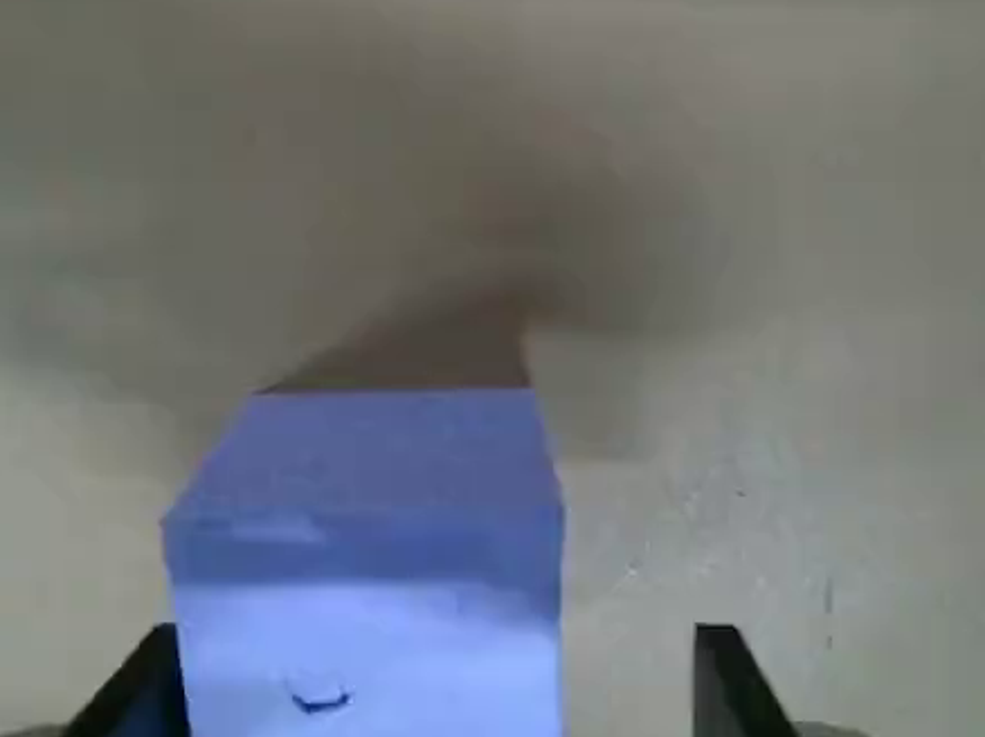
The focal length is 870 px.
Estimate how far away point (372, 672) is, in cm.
12.6
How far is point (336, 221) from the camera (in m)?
0.175
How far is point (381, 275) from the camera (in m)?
0.178
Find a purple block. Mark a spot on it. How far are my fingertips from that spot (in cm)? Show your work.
Where the fingertips would meet: at (454, 634), depth ~ 15.6 cm
Purple block: at (376, 619), depth ~ 12.4 cm
Ahead = object depth - fingertip depth = 12.4 - 15.6 = -3.2 cm
Right of the fingertips ~ -0.9 cm
Down from the fingertips ~ -1.3 cm
Straight-line distance = sqrt(ahead**2 + right**2 + down**2) = sqrt((-3.2)**2 + (-0.9)**2 + (-1.3)**2) = 3.6 cm
